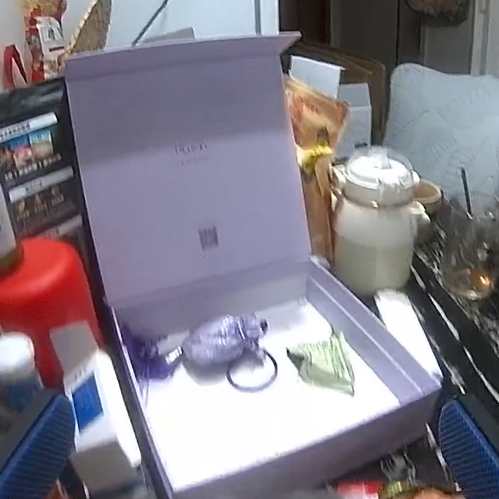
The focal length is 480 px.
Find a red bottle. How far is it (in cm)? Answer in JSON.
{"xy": [40, 286], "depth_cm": 32.2}
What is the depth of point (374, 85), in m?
1.139
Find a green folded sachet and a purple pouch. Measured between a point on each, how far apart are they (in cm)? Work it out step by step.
Green folded sachet: at (326, 362), depth ≈ 43.1 cm
Purple pouch: at (220, 339), depth ≈ 44.1 cm
Gap in the image plane ≈ 9.9 cm
Depth gap = 44.1 - 43.1 = 1.0 cm
Straight-line distance = sqrt(gap in the image plane^2 + depth gap^2) = sqrt(9.9^2 + 1.0^2) = 10.0 cm
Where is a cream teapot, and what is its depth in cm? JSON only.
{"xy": [372, 224], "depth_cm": 49.5}
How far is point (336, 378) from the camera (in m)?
0.421
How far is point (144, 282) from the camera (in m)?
0.460
